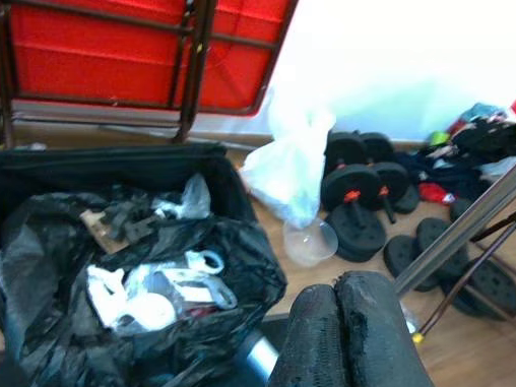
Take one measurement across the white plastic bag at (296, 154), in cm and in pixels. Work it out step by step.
Physical size ≈ 31.4 cm
Edge pixels: (270, 209), (317, 110)
Size in pixels = √((317 - 270)² + (209 - 110)²) = 110 px
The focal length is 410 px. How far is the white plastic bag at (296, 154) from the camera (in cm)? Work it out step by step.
Depth = focal length × physical size / size in pixels = 410 × 31.4 / 110 = 117.0 cm
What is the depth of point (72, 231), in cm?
72.1
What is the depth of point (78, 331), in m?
0.642
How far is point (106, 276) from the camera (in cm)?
73.6
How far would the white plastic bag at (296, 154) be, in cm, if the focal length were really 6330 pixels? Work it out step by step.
Depth = focal length × physical size / size in pixels = 6330 × 31.4 / 110 = 1806.9 cm
